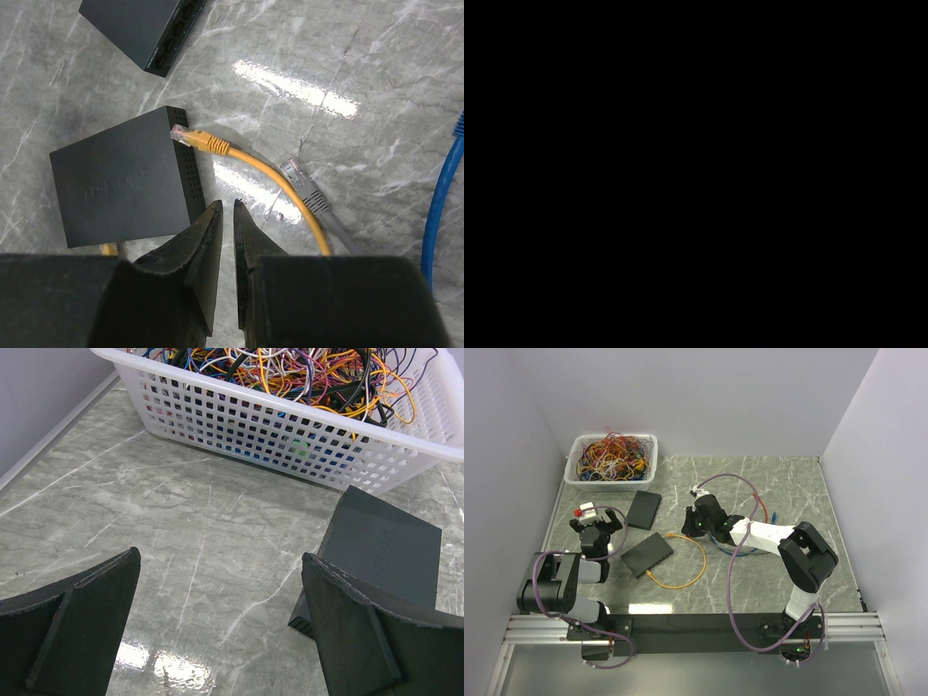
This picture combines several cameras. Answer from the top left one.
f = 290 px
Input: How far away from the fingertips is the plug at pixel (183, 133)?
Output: 3.2 inches
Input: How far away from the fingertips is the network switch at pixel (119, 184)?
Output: 5.3 inches
